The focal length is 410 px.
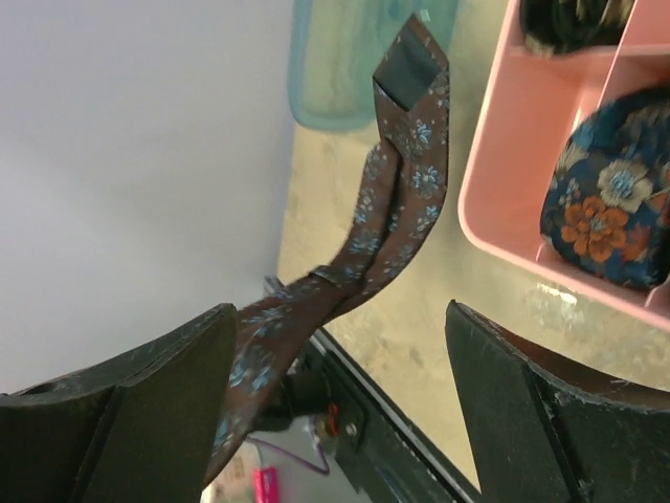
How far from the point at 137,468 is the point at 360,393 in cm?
47.9

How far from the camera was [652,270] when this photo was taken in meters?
0.184

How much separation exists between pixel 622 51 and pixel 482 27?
0.613 feet

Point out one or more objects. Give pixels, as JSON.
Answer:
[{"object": "tie", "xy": [403, 200]}]

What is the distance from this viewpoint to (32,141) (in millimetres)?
568

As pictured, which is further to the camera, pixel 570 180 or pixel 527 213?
pixel 527 213

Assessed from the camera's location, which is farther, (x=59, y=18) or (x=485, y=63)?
(x=59, y=18)

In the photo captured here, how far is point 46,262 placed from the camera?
62.8 cm

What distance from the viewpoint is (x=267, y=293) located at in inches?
32.20

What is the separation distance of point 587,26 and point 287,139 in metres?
0.565

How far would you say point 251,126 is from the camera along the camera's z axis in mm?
698

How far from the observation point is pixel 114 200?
644 mm

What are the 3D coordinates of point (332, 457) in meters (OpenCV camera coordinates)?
(-0.016, 0.289, 0.594)

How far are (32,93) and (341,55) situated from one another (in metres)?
0.422

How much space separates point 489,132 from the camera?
0.261 m

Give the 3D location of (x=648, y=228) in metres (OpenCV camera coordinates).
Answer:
(0.141, -0.013, 0.188)

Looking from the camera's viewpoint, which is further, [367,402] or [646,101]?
[367,402]

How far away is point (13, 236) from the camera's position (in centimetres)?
59.5
